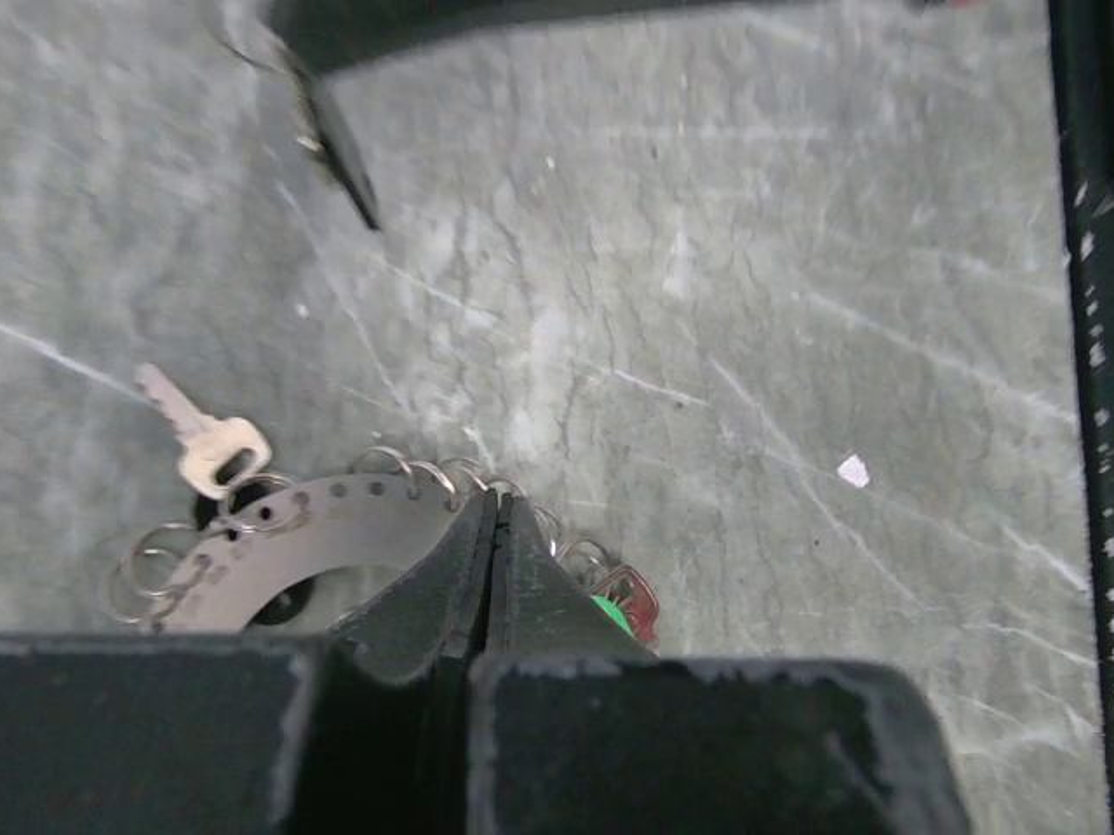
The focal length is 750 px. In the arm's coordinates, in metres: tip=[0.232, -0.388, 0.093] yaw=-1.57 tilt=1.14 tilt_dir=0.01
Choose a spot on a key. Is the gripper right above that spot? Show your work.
Key: at (218, 442)
Going straight down, the gripper lands at: (514, 546)
Gap right in the picture ≈ -0.092 m
Gap up in the picture ≈ 0.031 m
Picture right, in the arm's axes = (cos(yaw), sin(yaw)) = (cos(-1.57), sin(-1.57)) = (0.001, -1.000)
Picture up, in the arm's axes = (-sin(yaw), cos(yaw)) = (1.000, 0.001)
Move = gap right * picture right + gap up * picture up = -0.092 * (0.001, -1.000) + 0.031 * (1.000, 0.001) = (0.031, 0.092) m
New position = tip + move = (0.232, -0.388) + (0.031, 0.092) = (0.263, -0.296) m
Distance to move = sqrt(0.031^2 + 0.092^2) = 0.097 m
Lined up (within 0.02 m)? 0.097 >= 0.02, so no
